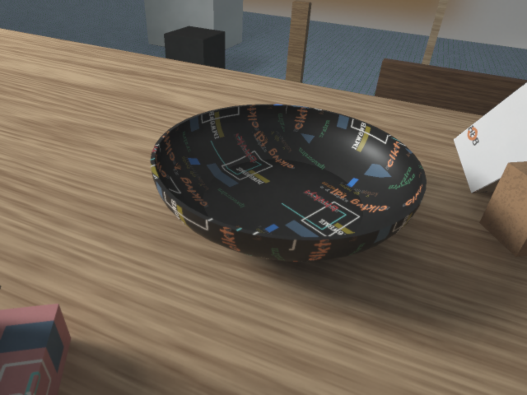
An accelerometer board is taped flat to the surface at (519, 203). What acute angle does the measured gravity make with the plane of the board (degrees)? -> 0 deg
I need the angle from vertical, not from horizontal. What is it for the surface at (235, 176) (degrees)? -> 90 deg
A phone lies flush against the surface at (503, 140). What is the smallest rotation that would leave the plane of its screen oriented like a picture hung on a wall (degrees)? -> 0 deg
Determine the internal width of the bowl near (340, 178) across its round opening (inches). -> 6.5 in
